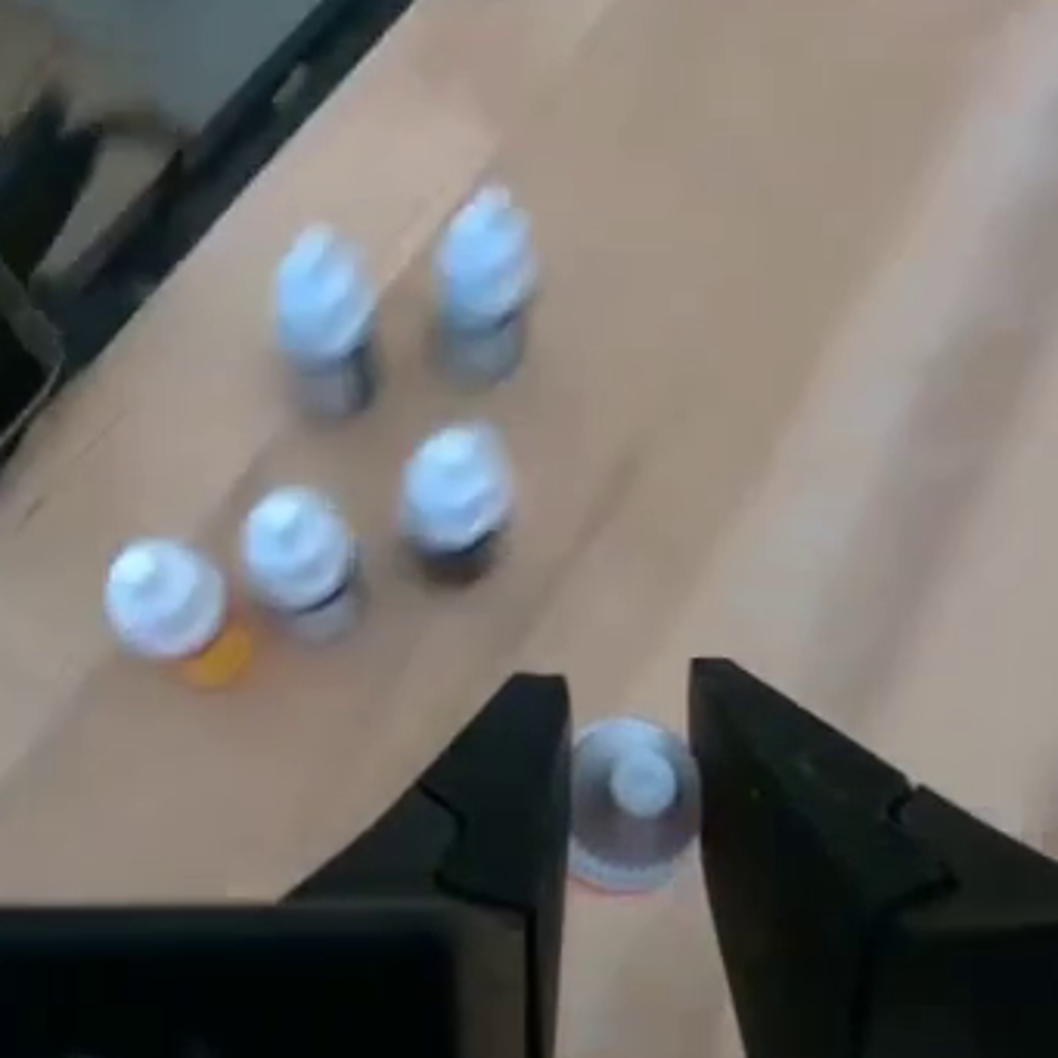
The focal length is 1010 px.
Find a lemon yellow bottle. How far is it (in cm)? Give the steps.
Pixel: (175, 625)
Opposite edges: (157, 658), (208, 562)
Size in pixels = √((208 - 157)² + (658 - 562)²) = 109 px
True size ≈ 1.9 cm
Depth = focal length · true size / size in pixels = 1010 · 1.9 / 109 = 17.6 cm
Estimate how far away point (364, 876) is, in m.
0.061
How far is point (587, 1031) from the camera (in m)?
0.180
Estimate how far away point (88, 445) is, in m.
0.213
